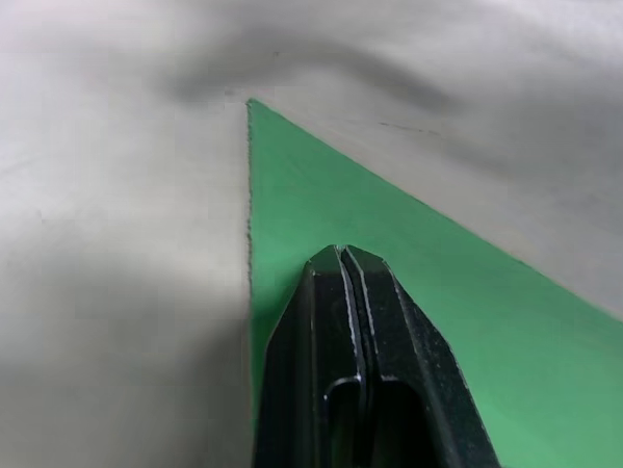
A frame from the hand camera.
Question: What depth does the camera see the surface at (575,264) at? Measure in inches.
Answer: around 4.6 in

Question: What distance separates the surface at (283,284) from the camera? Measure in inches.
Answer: around 3.8 in

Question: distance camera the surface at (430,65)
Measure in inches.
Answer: around 6.2 in

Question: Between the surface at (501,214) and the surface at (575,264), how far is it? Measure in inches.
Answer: around 1.0 in

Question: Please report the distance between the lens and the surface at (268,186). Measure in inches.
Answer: around 4.4 in

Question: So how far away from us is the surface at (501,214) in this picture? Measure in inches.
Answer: around 4.9 in

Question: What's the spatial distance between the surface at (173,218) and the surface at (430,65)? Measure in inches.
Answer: around 4.4 in

